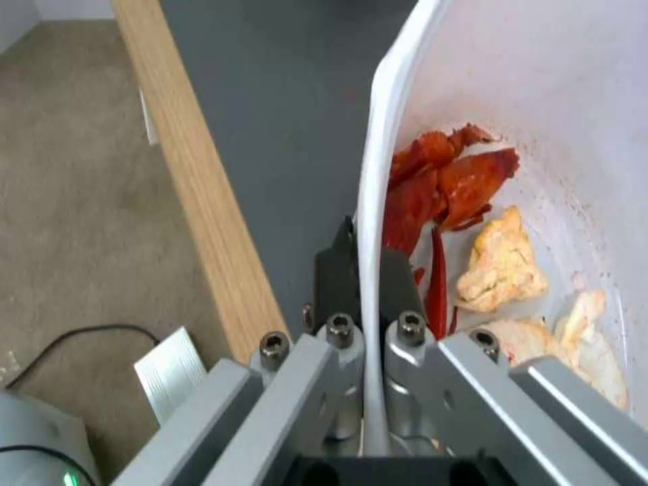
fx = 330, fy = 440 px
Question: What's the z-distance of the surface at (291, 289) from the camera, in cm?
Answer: 23.5 centimeters, roughly.

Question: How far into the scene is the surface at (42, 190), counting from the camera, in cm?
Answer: 96.4 centimeters.

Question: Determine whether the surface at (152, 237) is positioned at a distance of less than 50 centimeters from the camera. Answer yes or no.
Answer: No.

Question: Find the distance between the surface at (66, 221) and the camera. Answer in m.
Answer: It's 0.945 meters away.

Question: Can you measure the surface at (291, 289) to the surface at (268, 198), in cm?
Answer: Roughly 5.7 centimeters.

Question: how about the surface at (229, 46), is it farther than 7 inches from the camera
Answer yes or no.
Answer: Yes.

